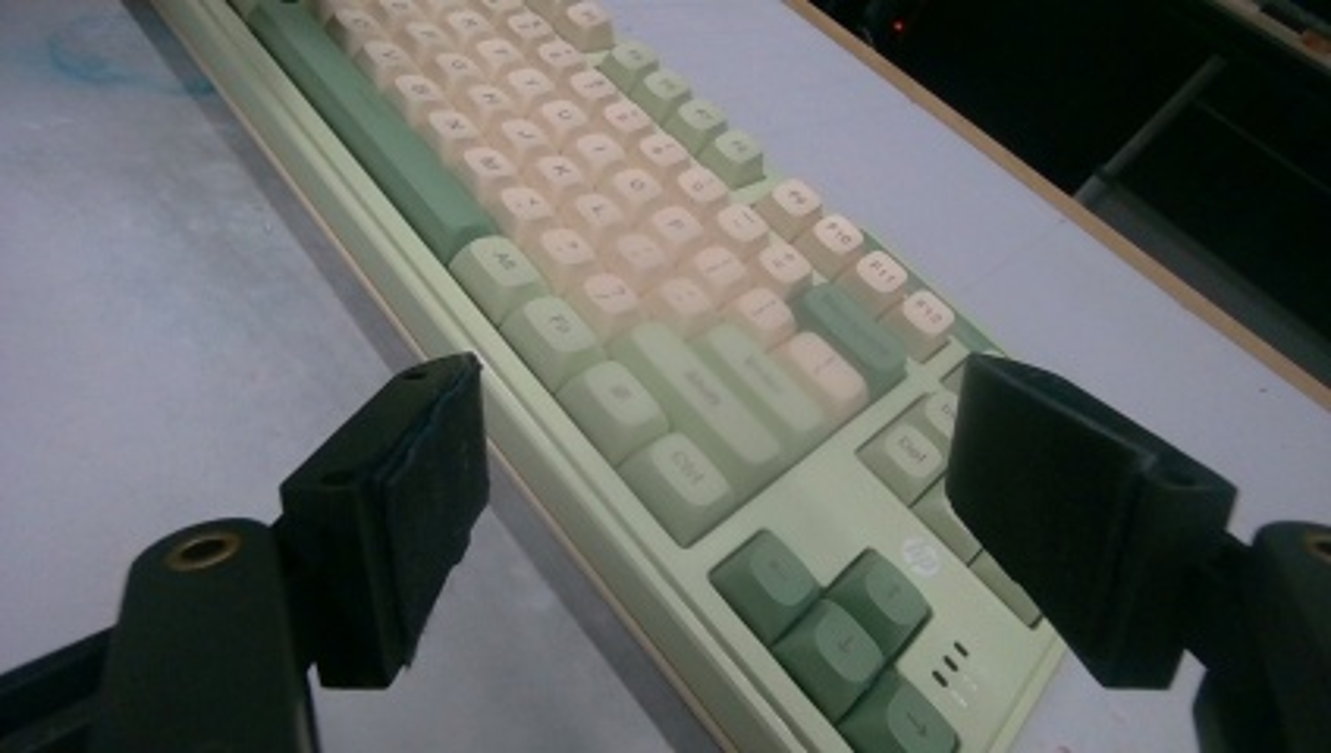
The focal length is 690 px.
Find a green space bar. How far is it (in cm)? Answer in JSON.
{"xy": [431, 199], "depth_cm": 18.0}
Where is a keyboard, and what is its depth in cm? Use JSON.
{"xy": [717, 343], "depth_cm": 17.8}
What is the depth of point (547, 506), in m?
0.16
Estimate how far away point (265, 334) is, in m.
0.17
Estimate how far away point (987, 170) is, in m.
0.40
